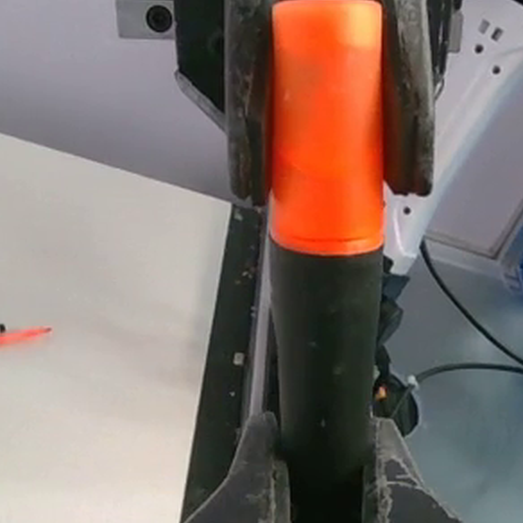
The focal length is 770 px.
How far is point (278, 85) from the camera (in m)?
0.105
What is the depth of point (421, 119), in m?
0.107
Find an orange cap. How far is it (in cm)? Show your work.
Location: (328, 31)
Edge pixels: (273, 127), (382, 127)
Span in pixels = 382 - 273 = 109 px
True span: about 1.5 cm
Depth = focal length * true span / span in pixels = 770 * 1.5 / 109 = 10.6 cm
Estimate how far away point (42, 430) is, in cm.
53.1
